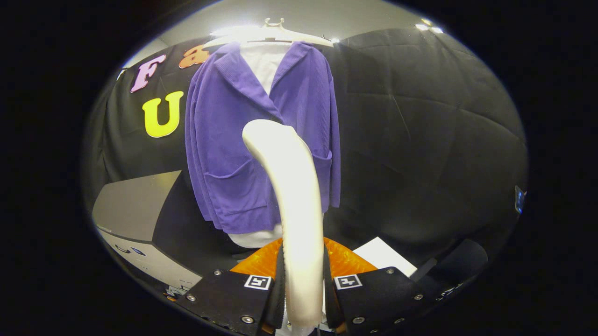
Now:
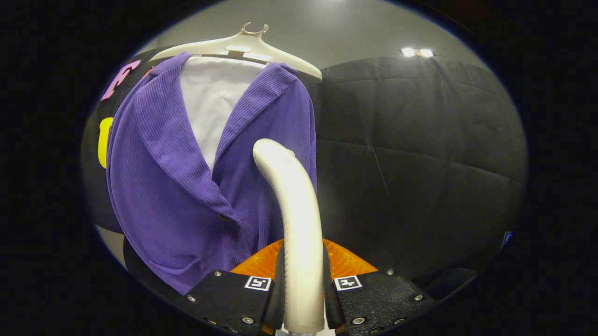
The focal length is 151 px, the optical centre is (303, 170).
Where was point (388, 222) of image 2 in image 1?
[409, 158]
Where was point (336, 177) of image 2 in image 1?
[366, 122]
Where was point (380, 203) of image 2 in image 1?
[401, 140]
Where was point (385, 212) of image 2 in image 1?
[406, 148]
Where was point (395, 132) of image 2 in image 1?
[406, 84]
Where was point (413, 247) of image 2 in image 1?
[432, 186]
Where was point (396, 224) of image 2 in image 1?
[416, 160]
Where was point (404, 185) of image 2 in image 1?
[418, 125]
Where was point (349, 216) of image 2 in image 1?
[378, 154]
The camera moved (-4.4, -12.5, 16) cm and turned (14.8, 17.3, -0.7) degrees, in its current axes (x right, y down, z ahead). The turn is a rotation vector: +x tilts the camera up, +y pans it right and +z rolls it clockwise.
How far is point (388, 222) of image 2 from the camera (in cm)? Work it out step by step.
Match in image 1: (409, 158)
Lens distortion: too large to triangulate
Depth by eye ≈ 45.8 cm
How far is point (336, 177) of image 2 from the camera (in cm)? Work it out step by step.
Match in image 1: (366, 122)
Lens distortion: too large to triangulate
Depth by eye ≈ 65.9 cm
